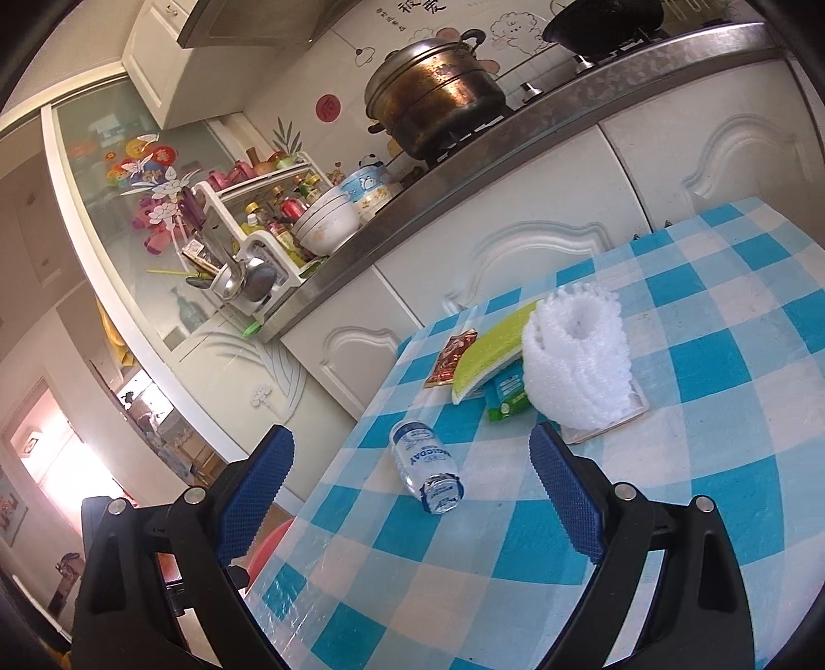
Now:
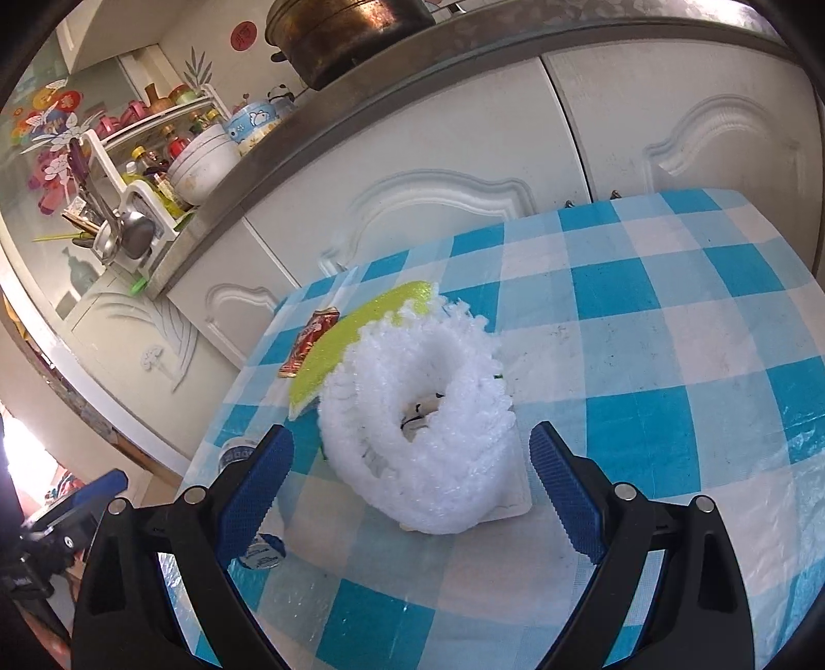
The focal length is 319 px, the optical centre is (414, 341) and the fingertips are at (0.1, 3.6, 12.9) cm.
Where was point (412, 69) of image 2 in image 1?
[515, 143]
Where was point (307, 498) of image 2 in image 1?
[475, 456]
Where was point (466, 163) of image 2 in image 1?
[559, 214]
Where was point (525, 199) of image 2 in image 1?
[604, 238]
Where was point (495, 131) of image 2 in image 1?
[576, 187]
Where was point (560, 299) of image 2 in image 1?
[641, 298]
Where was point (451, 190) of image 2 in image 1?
[549, 236]
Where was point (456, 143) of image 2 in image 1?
[549, 199]
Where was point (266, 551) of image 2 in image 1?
[448, 490]
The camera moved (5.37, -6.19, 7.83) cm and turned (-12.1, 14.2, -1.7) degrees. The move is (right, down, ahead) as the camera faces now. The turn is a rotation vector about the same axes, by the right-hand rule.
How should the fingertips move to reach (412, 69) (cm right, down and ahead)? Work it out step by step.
In image 1: (515, 143)
Lens distortion: too large to triangulate
Depth by eye: about 19.2 cm
Right of the camera: about -0.2 cm
Down from the camera: about -22.5 cm
Offset = (right, down, depth) - fingertips = (-0.2, -22.5, 19.2) - (0.1, 3.6, 12.9) = (-0.3, -26.1, 6.3) cm
Between the fingers? no
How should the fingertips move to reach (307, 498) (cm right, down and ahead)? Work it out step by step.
In image 1: (475, 456)
Lens distortion: too large to triangulate
Depth by eye: about 18.0 cm
Right of the camera: about -7.0 cm
Down from the camera: about 10.2 cm
Offset = (right, down, depth) - fingertips = (-7.0, 10.2, 18.0) - (0.1, 3.6, 12.9) = (-7.1, 6.6, 5.1) cm
Between the fingers? no
